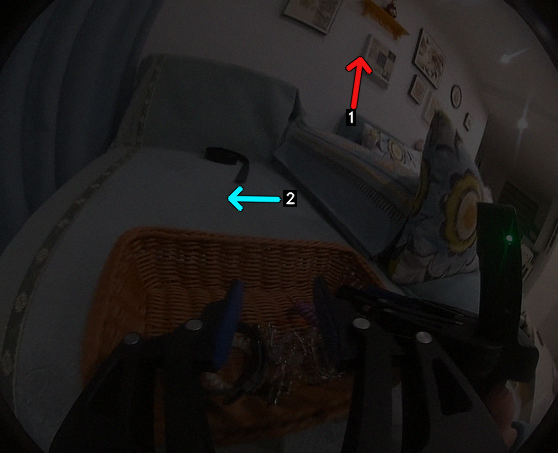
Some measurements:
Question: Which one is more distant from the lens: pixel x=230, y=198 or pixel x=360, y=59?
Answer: Pixel x=360, y=59.

